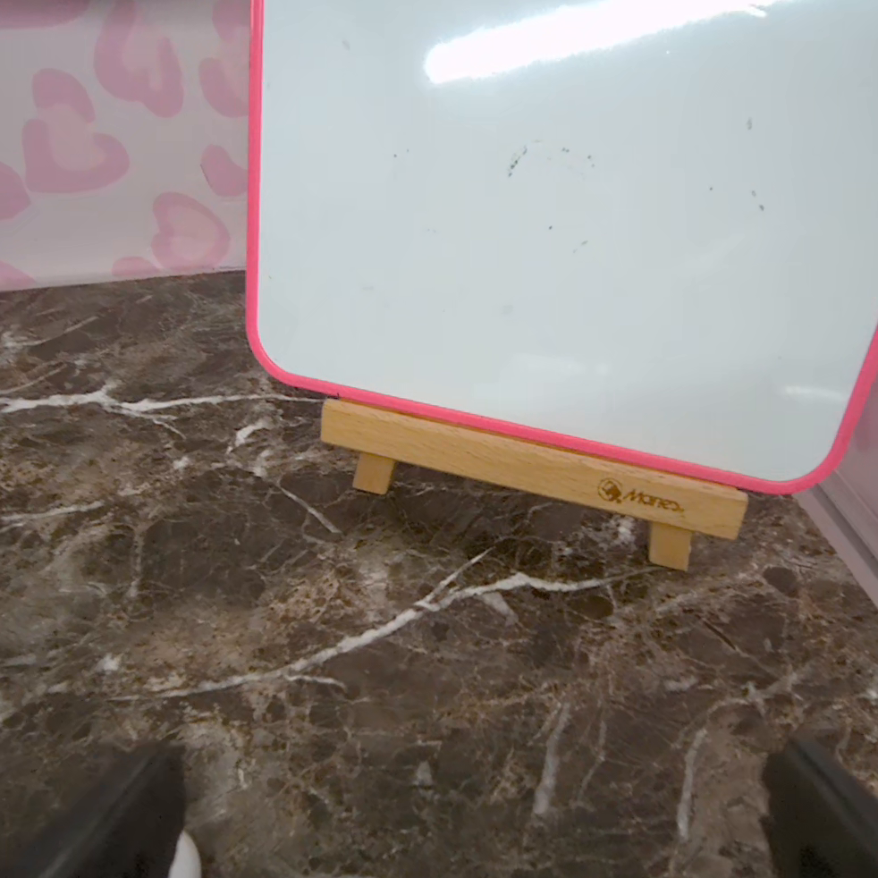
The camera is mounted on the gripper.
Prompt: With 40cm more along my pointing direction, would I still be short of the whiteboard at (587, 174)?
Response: No

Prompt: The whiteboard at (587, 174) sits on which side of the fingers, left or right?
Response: Right

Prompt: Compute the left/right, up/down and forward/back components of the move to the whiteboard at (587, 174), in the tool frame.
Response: Right by 4.8cm / up by 6.7cm / forward by 20.1cm

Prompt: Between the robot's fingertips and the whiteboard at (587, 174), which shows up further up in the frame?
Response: The whiteboard at (587, 174)

